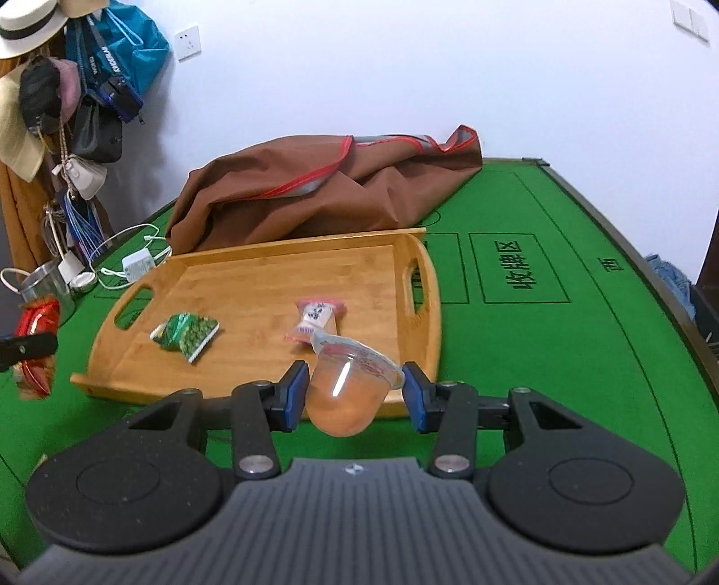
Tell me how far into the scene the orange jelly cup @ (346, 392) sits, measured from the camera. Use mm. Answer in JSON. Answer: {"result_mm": 129}
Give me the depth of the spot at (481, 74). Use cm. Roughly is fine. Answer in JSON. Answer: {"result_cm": 63}
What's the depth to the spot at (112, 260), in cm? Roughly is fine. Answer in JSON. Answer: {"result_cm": 57}
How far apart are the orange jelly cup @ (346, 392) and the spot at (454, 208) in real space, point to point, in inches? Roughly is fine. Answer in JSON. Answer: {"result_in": 18}
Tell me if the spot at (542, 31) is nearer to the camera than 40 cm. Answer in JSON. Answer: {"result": false}
